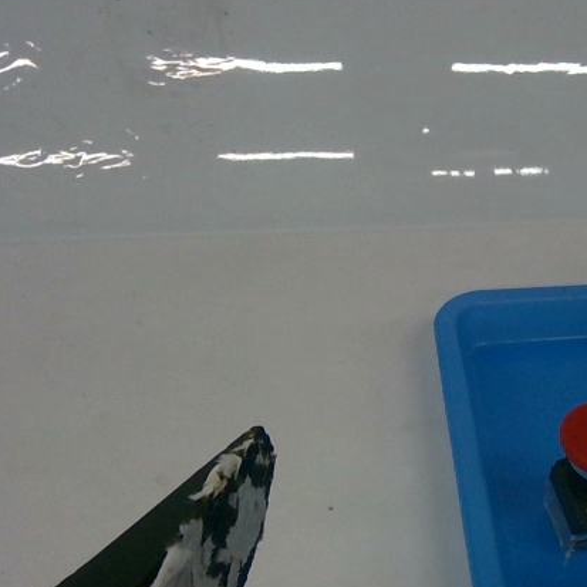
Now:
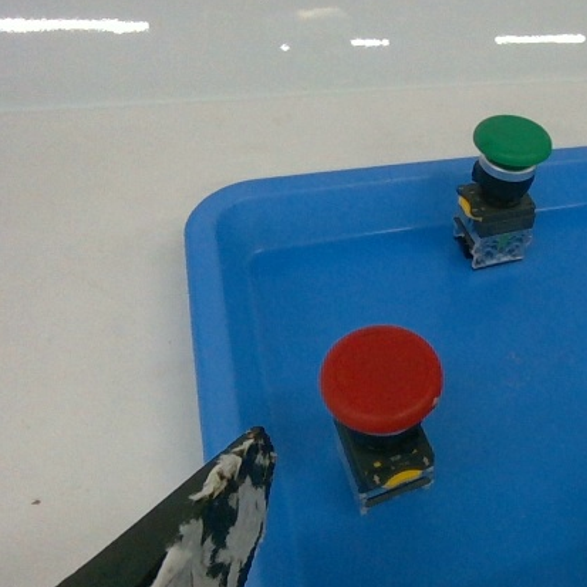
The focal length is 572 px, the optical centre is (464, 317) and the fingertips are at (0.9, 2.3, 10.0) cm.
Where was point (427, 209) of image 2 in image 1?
out of view
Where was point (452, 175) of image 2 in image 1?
out of view
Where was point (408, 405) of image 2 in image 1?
out of view
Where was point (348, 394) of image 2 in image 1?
[583, 445]
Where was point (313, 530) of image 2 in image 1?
[527, 563]
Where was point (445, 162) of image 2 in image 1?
out of view
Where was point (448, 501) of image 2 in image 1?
out of view
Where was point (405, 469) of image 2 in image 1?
out of view
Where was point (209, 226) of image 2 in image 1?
[451, 322]
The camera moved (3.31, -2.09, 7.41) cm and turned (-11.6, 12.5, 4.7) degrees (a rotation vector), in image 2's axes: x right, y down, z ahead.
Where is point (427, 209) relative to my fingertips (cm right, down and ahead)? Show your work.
In image 1: out of view, so can't triangulate
Estimated depth ≈ 32.4 cm
Right of the camera = (x - centre x) · depth / focal length = (427 - 464) · 32.4 / 572 = -2.1 cm
Down from the camera = (y - centre y) · depth / focal length = (209 - 317) · 32.4 / 572 = -6.1 cm
From the fingertips = (right, down, depth) - fingertips = (-2.1, -6.1, 32.4) - (0.9, 2.3, 10.0) = (-3.0, -8.4, 22.4) cm
Between the fingers? no
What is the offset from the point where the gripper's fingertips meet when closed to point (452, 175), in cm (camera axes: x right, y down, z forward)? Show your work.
In image 1: out of view, so can't triangulate
Estimated depth ≈ 31.8 cm
Right of the camera = (x - centre x) · depth / focal length = (452 - 464) · 31.8 / 572 = -0.7 cm
Down from the camera = (y - centre y) · depth / focal length = (175 - 317) · 31.8 / 572 = -7.9 cm
From the fingertips = (right, down, depth) - fingertips = (-0.7, -7.9, 31.8) - (0.9, 2.3, 10.0) = (-1.6, -10.2, 21.8) cm
Between the fingers? no
